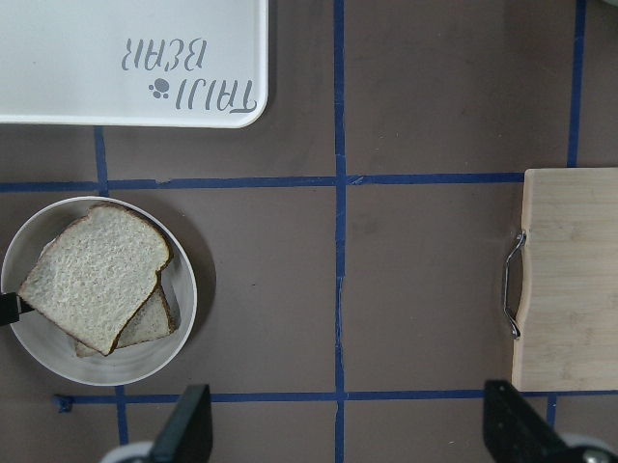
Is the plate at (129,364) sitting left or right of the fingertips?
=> left
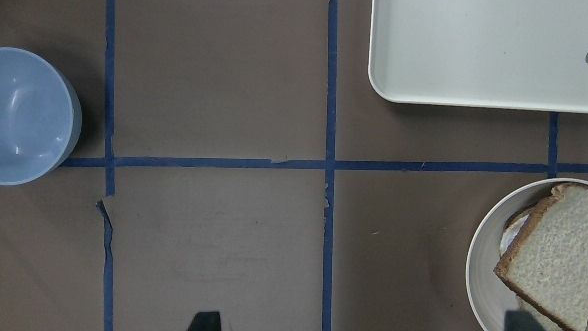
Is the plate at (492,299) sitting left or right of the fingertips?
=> right
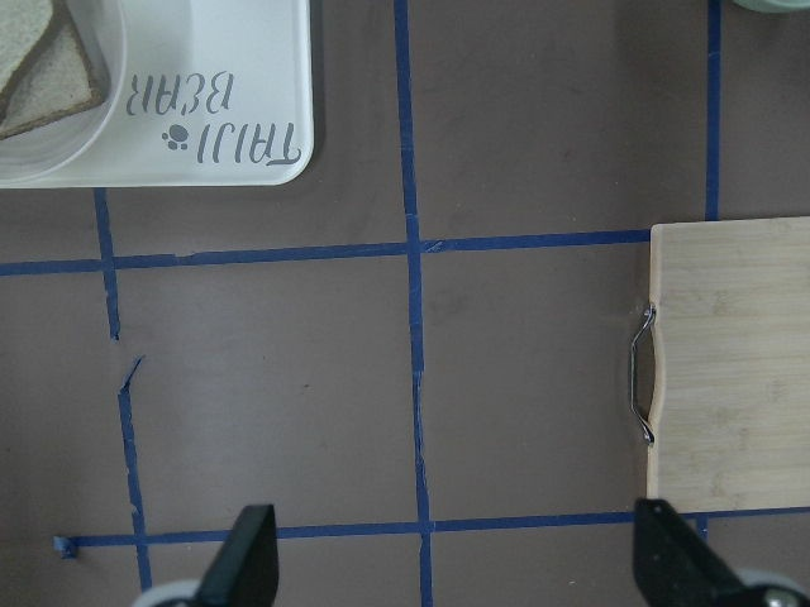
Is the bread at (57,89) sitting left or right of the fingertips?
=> left
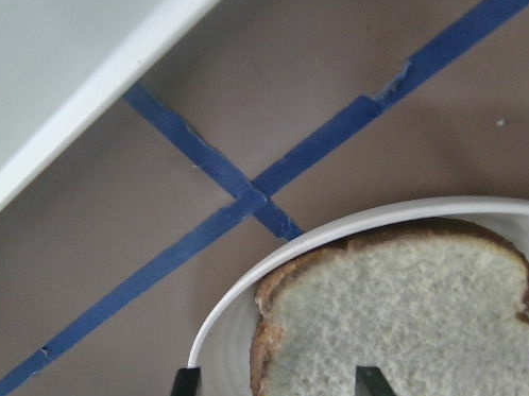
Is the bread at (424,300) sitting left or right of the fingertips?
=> right
